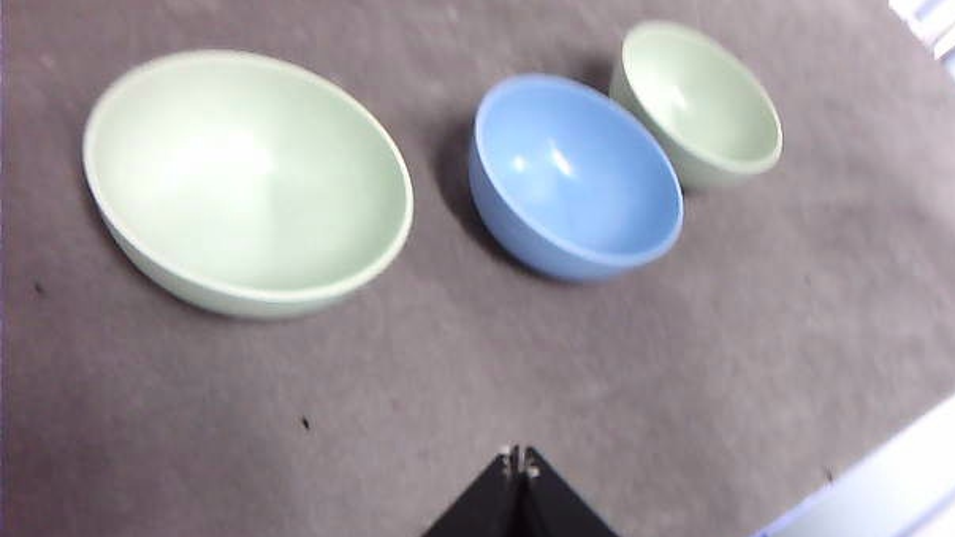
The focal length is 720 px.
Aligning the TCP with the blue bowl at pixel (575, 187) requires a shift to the right.
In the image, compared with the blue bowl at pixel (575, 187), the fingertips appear lower.
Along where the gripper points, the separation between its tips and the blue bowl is 362 millimeters.
